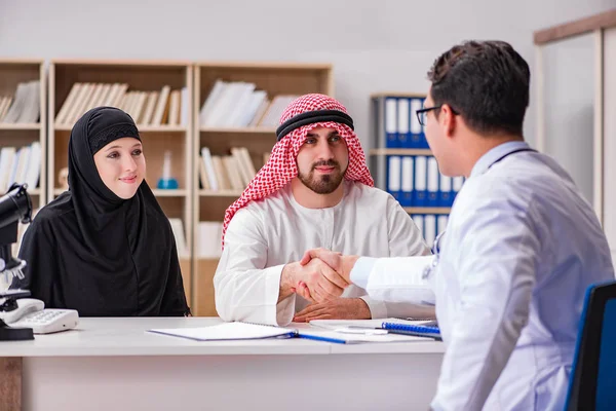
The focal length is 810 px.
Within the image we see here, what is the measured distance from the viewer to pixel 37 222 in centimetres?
288

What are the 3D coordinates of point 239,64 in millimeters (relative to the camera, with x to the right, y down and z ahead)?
(-487, -1007, 5781)

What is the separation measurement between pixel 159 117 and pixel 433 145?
170 inches

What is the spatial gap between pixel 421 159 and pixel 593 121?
1531 millimetres

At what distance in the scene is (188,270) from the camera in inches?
227

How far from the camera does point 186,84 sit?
5.79 m

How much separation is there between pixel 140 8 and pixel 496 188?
5125mm

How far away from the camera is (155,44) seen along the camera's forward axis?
20.0 feet

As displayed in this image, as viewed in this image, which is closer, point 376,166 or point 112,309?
point 112,309

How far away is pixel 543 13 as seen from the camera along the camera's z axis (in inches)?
259

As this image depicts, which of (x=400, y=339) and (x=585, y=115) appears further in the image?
(x=585, y=115)

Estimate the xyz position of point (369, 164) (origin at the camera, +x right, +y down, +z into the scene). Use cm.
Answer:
(48, -32, 632)

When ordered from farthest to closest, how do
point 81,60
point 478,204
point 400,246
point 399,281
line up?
point 81,60 > point 400,246 > point 399,281 > point 478,204

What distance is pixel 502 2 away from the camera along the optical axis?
651 centimetres

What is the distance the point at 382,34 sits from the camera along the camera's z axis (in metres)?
6.40

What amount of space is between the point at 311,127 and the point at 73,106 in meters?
3.34

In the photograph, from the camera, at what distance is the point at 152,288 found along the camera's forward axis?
302 cm

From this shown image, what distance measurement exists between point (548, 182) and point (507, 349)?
338mm

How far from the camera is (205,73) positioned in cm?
596

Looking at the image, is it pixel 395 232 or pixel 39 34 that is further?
pixel 39 34

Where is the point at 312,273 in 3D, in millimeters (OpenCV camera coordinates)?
(13, 195, 2314)

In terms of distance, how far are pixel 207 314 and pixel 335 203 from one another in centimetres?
305

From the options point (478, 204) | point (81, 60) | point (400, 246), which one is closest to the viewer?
point (478, 204)
